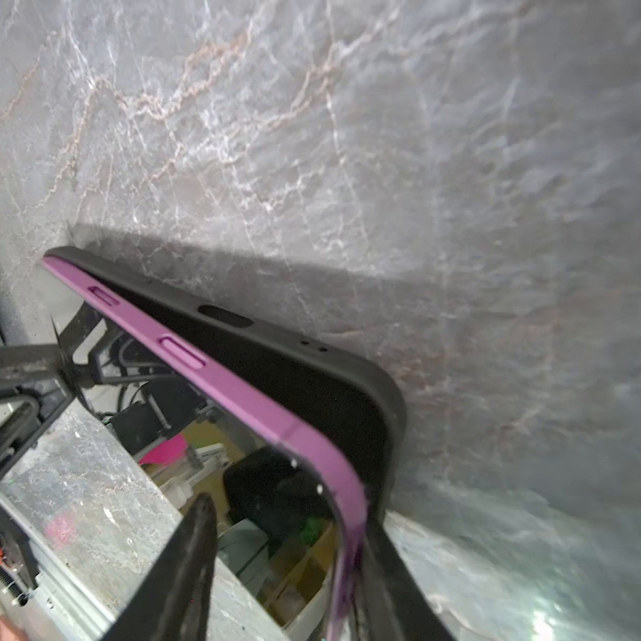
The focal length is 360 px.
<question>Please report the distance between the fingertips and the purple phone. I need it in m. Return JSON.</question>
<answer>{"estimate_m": 0.027}</answer>
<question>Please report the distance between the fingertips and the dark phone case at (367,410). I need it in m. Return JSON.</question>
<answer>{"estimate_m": 0.037}</answer>
